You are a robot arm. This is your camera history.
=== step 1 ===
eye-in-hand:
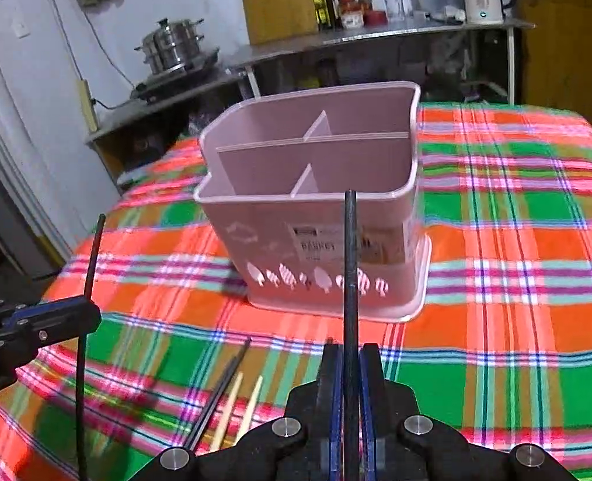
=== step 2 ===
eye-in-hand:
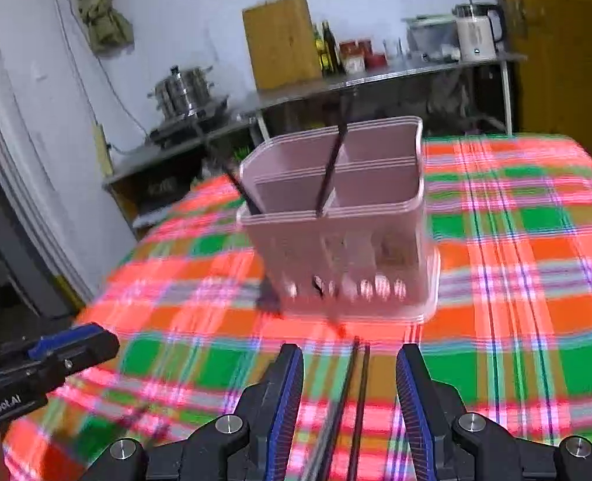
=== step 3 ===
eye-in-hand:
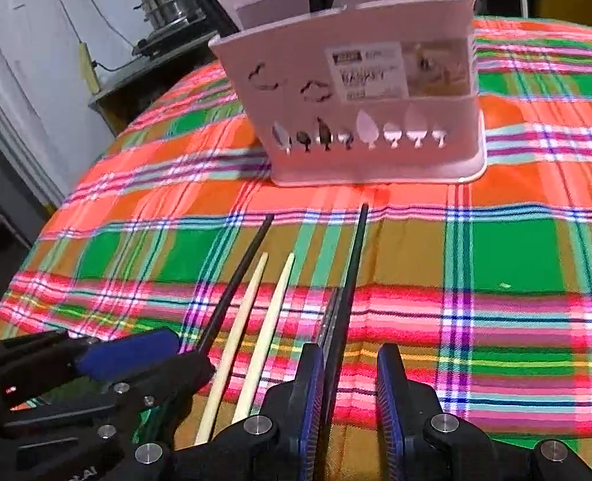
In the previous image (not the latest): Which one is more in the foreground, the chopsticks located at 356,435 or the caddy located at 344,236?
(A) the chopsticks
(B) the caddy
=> A
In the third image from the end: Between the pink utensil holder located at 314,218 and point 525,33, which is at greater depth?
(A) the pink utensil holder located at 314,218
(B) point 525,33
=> B
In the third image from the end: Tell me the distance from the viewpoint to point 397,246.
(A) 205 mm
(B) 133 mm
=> A
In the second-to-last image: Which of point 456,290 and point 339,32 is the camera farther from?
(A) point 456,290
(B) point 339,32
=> B
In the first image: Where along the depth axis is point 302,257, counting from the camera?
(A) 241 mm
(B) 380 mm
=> A
